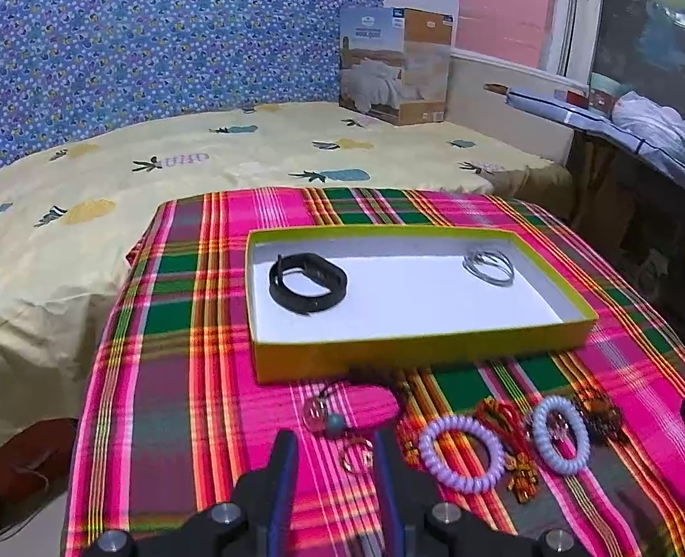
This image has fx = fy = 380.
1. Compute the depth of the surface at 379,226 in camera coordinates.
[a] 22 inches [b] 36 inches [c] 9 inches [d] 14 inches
d
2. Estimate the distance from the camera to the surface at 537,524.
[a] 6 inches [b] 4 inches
a
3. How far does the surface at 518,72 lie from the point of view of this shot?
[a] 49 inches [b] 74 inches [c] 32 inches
a
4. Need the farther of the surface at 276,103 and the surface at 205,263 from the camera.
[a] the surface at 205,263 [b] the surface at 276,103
b
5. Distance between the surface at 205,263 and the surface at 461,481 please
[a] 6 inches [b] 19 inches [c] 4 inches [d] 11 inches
d
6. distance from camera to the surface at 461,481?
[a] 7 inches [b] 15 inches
a
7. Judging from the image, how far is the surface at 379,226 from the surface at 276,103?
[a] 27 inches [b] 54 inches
b
